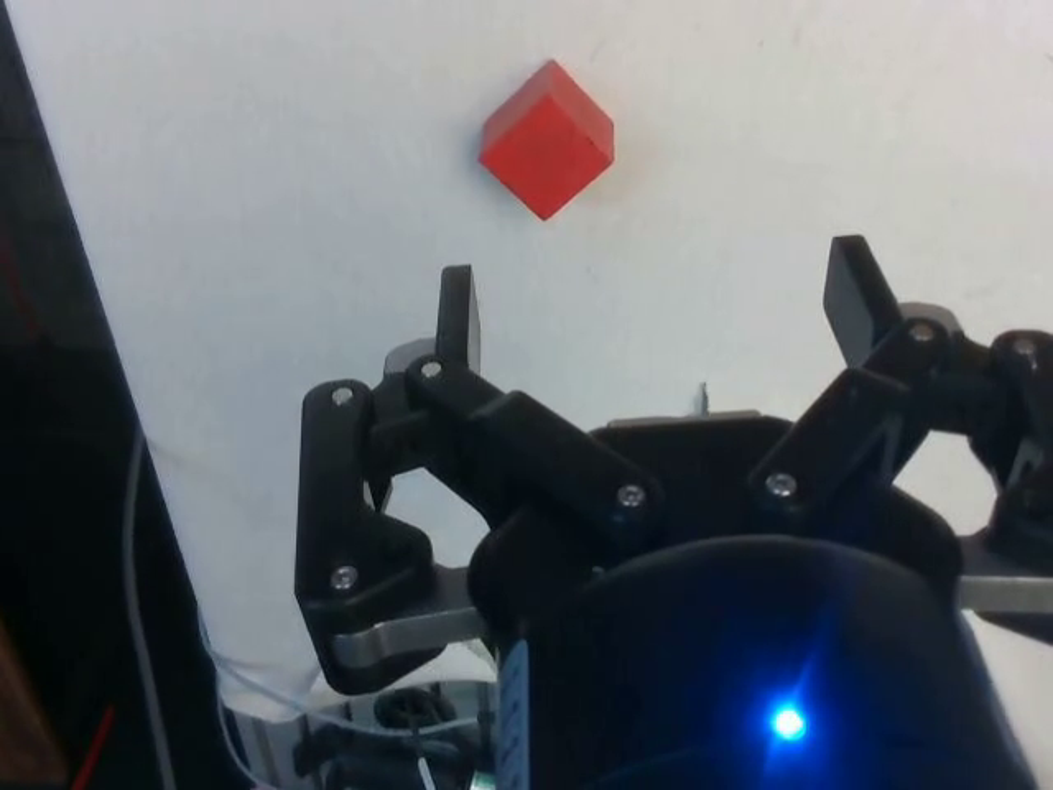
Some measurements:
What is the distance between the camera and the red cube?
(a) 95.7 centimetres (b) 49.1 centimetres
(b)
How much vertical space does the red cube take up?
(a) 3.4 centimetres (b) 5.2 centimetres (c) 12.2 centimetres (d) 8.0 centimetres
(b)
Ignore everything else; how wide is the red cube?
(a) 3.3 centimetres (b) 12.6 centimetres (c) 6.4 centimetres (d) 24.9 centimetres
(c)
